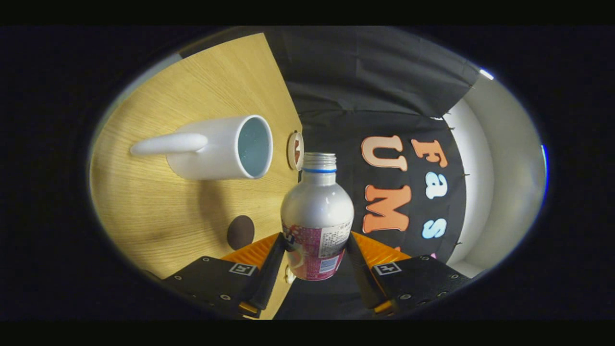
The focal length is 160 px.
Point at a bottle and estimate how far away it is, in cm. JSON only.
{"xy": [317, 211], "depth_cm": 10.5}
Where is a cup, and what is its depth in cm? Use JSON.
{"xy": [226, 147], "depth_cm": 8.6}
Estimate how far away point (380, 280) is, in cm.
5.7
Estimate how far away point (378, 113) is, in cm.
68.4
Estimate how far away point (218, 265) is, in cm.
6.5
